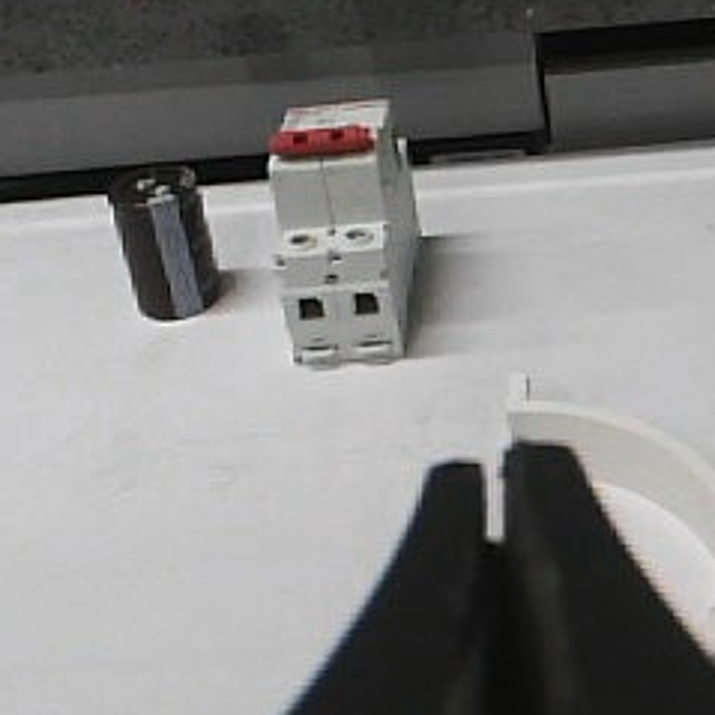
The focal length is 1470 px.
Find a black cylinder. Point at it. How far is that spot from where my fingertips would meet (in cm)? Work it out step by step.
Where the fingertips would meet: pixel (524, 570), depth ≈ 11.7 cm
Black cylinder: pixel (154, 201), depth ≈ 49.2 cm
Ahead = object depth − fingertip depth = 49.2 − 11.7 = 37.5 cm
Right of the fingertips ≈ -11.4 cm
Down from the fingertips ≈ -2.0 cm
Total distance = √(ahead² + right² + down²) = √(37.5² + (-11.4)² + (-2.0)²) = 39.2 cm
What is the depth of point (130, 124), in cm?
59.5
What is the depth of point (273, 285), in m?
0.522
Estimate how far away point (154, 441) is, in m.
0.448
